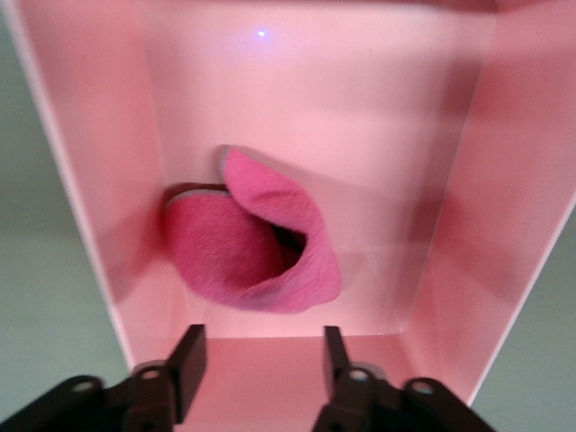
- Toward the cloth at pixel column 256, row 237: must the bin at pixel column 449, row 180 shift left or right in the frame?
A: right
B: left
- B
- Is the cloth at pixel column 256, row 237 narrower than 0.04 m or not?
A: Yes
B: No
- B
